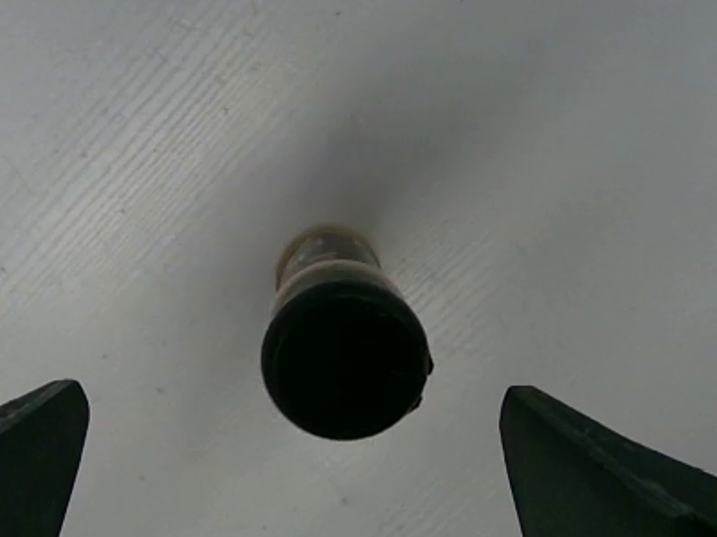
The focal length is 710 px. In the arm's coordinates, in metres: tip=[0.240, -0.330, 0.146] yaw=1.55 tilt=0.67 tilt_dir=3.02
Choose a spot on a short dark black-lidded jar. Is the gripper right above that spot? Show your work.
Short dark black-lidded jar: pixel (348, 364)
Where the gripper would land: (289, 373)
Error right in the picture ~ 0.013 m
Error up in the picture ~ 0.002 m
Picture right, in the arm's axes = (cos(yaw), sin(yaw)) = (cos(1.55), sin(1.55)) = (0.021, 1.000)
Picture up, in the arm's axes = (-sin(yaw), cos(yaw)) = (-1.000, 0.021)
Move = error right * picture right + error up * picture up = 0.013 * (0.021, 1.000) + 0.002 * (-1.000, 0.021) = (-0.002, 0.013) m
New position = tip + move = (0.240, -0.330) + (-0.002, 0.013) = (0.238, -0.317) m
Length of the move = sqrt((-0.002)**2 + 0.013**2) = 0.013 m
Lined up (within 0.02 m)? 0.013 < 0.02, so yes
